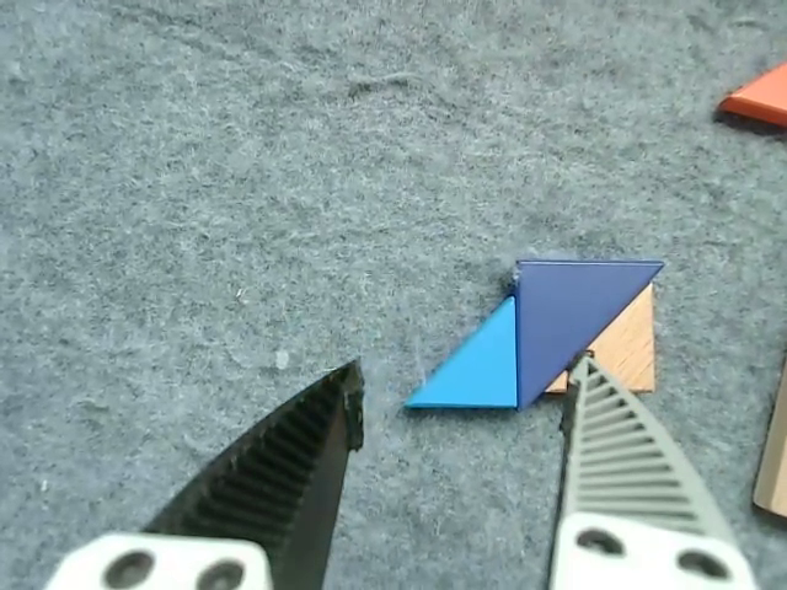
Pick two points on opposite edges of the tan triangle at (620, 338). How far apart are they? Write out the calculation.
Actual size ≈ 1.8 cm
Edge pixels: (595, 339), (653, 337)
Size in pixels = √((653 − 595)² + (339 − 337)²) = 58 px
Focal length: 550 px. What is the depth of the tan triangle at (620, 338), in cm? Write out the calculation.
Distance = focal length × actual size ÷ size in pixels = 550 × 1.8 ÷ 58 = 17.1 cm
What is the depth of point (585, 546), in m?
0.07
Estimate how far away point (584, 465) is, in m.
0.09
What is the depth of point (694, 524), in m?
0.08
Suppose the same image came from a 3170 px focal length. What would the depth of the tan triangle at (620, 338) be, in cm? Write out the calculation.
Distance = focal length × actual size ÷ size in pixels = 3170 × 1.8 ÷ 58 = 98.4 cm
